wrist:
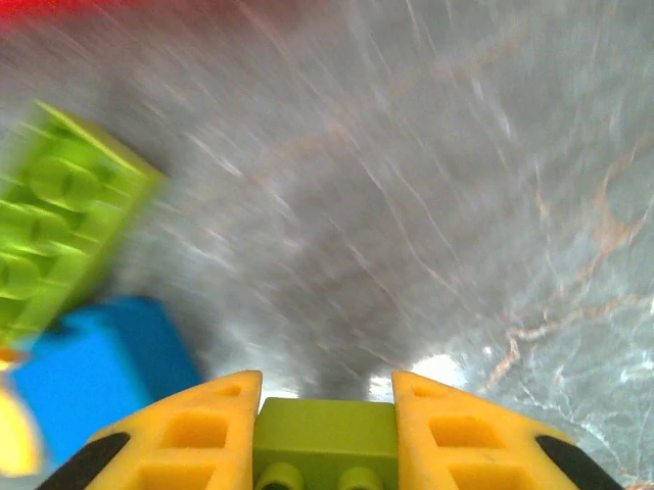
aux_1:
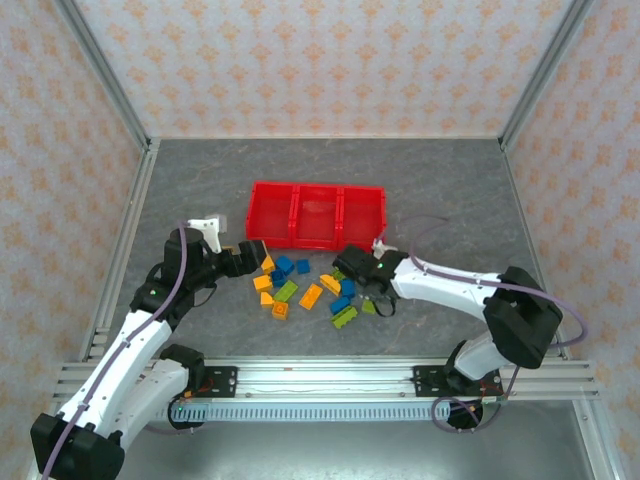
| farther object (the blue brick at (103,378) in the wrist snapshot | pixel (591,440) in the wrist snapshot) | pixel (591,440) in the wrist snapshot |
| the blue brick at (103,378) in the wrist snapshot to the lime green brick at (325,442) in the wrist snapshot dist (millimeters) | 66 |
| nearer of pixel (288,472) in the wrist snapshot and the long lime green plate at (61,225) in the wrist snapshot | pixel (288,472) in the wrist snapshot |
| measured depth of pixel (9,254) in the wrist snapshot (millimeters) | 113 |
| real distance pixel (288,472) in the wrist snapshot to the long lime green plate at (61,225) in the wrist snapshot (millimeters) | 93 |
